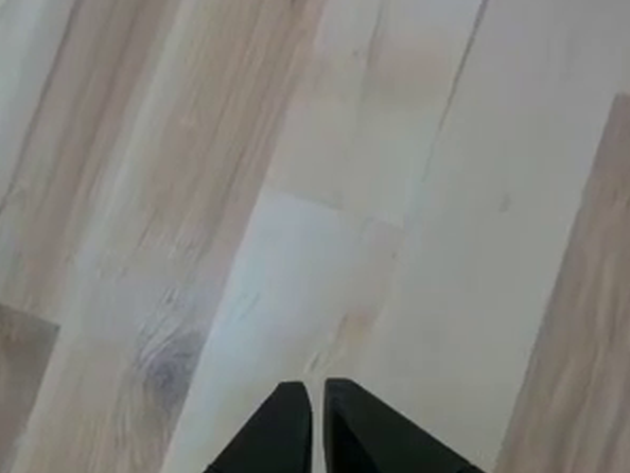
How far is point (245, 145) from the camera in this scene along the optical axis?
209 millimetres

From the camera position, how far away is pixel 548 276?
0.20m

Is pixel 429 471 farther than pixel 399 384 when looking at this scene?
No

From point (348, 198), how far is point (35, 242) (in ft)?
0.32

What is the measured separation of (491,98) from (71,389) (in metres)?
0.15

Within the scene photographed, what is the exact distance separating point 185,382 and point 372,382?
0.05m

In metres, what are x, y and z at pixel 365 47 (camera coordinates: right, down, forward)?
(0.014, -0.056, 0.212)

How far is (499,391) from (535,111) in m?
0.08

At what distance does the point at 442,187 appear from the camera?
0.668 ft

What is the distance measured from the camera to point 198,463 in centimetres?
19.2

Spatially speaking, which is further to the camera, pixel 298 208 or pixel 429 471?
pixel 298 208

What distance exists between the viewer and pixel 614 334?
0.19 m

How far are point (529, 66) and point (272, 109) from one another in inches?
2.96

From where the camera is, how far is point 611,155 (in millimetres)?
203

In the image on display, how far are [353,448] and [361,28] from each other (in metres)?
0.16

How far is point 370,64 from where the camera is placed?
0.693 feet

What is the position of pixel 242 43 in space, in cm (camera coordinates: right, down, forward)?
(-2.3, -5.9, 21.5)

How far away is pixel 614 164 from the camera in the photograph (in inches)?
7.96

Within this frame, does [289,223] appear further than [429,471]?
Yes

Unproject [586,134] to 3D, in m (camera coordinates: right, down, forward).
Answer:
(0.076, -0.028, 0.204)

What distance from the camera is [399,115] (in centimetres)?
20.8
